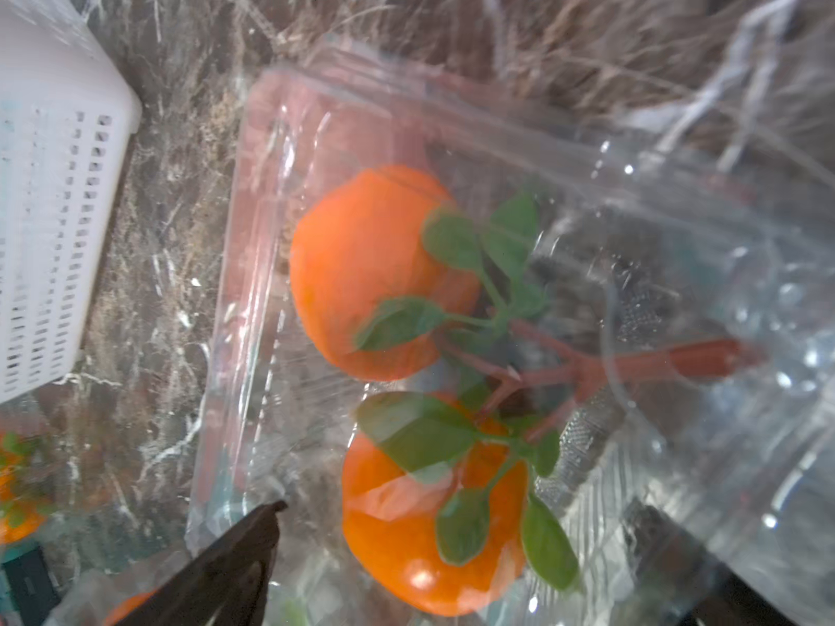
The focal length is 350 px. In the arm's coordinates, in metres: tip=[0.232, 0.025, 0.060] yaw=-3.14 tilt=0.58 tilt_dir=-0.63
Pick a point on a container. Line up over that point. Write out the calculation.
Container: at (660, 292)
Where the gripper would land: (517, 438)
Gap right in the picture ≈ 0.046 m
Gap up in the picture ≈ 0.057 m
Picture right, in the arm's axes = (cos(yaw), sin(yaw)) = (cos(-3.14), sin(-3.14)) = (-1.000, -0.002)
Picture up, in the arm's axes = (-sin(yaw), cos(yaw)) = (0.002, -1.000)
Move = gap right × picture right + gap up × picture up = 0.046 × (-1.000, -0.002) + 0.057 × (0.002, -1.000) = (-0.046, -0.057) m
Goal = tip + move = (0.232, 0.025) + (-0.046, -0.057) = (0.186, -0.032) m
Distance to move = √((-0.046)² + (-0.057)²) = 0.073 m
Lined up before moving (within 0.02 m)? 0.073 ≥ 0.02, so no
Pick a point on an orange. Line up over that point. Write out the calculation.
Orange: at (465, 585)
Where the gripper would land: (517, 438)
Gap right in the picture ≈ 0.003 m
Gap up in the picture ≈ -0.018 m
Picture right, in the arm's axes = (cos(yaw), sin(yaw)) = (cos(-3.14), sin(-3.14)) = (-1.000, -0.002)
Picture up, in the arm's axes = (-sin(yaw), cos(yaw)) = (0.002, -1.000)
Move = gap right × picture right + gap up × picture up = 0.003 × (-1.000, -0.002) + (-0.018) × (0.002, -1.000) = (-0.003, 0.018) m
Goal = tip + move = (0.232, 0.025) + (-0.003, 0.018) = (0.229, 0.043) m
Distance to move = √((-0.003)² + 0.018²) = 0.018 m
Lined up before moving (within 0.02 m)? 0.018 < 0.02, so yes
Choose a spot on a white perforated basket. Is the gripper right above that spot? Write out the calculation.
White perforated basket: at (47, 107)
Where the gripper would land: (517, 438)
Gap right in the picture ≈ -0.249 m
Gap up in the picture ≈ 0.144 m
Picture right, in the arm's axes = (cos(yaw), sin(yaw)) = (cos(-3.14), sin(-3.14)) = (-1.000, -0.002)
Picture up, in the arm's axes = (-sin(yaw), cos(yaw)) = (0.002, -1.000)
Move = gap right × picture right + gap up × picture up = -0.249 × (-1.000, -0.002) + 0.144 × (0.002, -1.000) = (0.249, -0.144) m
Goal = tip + move = (0.232, 0.025) + (0.249, -0.144) = (0.481, -0.119) m
Distance to move = √(0.249² + (-0.144)²) = 0.288 m
Lined up (within 0.02 m)? 0.288 ≥ 0.02, so no
